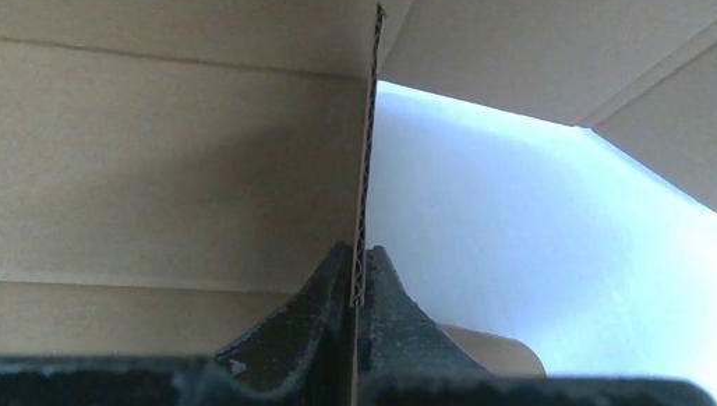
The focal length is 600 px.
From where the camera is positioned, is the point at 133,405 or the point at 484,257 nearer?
the point at 133,405

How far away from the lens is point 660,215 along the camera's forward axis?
18.6 cm

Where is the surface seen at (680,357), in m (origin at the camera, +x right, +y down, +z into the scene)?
(0.097, 0.047, 0.177)

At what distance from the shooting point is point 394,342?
0.09 m

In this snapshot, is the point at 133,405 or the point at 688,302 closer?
the point at 133,405

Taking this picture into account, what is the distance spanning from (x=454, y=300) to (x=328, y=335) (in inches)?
3.18

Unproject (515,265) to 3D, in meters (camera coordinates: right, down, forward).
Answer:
(0.045, 0.018, 0.173)

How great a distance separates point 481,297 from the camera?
0.17 meters

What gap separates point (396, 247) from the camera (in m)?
0.16

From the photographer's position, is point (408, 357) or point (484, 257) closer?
point (408, 357)

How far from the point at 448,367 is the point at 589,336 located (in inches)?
4.38

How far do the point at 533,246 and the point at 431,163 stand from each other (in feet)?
0.13

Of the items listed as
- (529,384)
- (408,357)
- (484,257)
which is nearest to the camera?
(529,384)

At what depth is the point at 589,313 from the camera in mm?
174

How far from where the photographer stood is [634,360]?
17.4 centimetres

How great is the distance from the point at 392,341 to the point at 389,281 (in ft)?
0.10

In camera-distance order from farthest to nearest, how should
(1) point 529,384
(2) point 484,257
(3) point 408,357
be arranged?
(2) point 484,257, (3) point 408,357, (1) point 529,384

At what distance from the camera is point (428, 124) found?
17.3 cm

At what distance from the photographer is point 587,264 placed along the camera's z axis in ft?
0.58

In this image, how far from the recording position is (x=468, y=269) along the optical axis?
0.17 meters

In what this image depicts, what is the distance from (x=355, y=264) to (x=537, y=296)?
6.7 centimetres

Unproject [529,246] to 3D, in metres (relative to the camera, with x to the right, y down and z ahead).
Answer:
(0.050, 0.013, 0.175)
